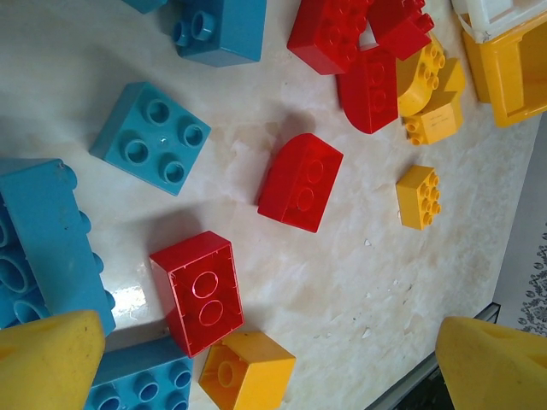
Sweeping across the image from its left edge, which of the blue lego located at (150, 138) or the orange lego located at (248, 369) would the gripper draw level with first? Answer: the blue lego
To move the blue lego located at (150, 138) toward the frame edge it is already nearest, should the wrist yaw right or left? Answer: right
